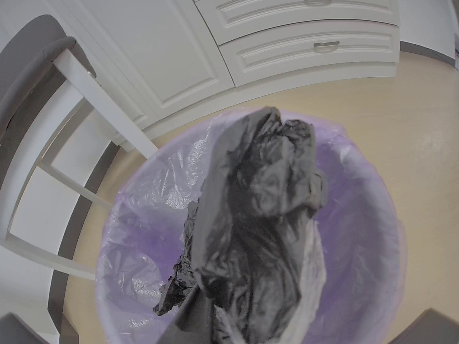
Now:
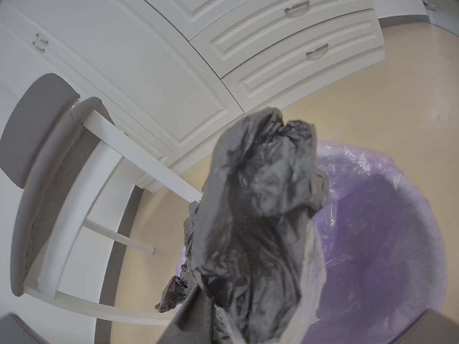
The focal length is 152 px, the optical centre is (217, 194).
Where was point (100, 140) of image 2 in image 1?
[65, 79]
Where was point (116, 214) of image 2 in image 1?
[87, 169]
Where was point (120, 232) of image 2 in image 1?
[87, 187]
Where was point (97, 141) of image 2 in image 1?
[63, 80]
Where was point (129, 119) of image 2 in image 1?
[115, 70]
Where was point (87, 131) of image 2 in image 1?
[56, 69]
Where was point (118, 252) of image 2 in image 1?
[82, 207]
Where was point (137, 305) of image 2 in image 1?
[93, 262]
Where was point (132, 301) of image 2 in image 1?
[89, 257]
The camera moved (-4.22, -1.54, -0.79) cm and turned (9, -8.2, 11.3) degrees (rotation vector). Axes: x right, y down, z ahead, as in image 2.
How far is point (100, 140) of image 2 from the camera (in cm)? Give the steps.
Match in image 1: (65, 79)
Lens distortion: too large to triangulate
Estimated depth ~ 16.7 cm
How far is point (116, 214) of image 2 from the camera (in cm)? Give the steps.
Match in image 1: (87, 169)
Lens distortion: too large to triangulate
Estimated depth ~ 94.4 cm
